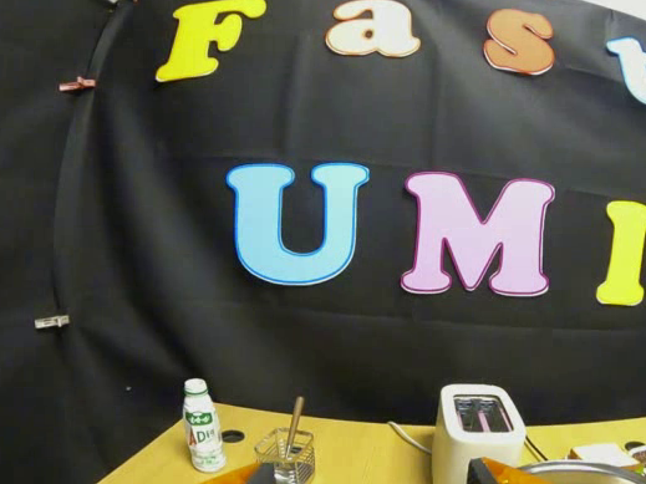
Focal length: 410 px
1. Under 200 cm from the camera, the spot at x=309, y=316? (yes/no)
Yes.
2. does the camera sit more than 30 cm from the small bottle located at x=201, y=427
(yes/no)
Yes.
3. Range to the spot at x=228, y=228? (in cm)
Roughly 95.5 cm.
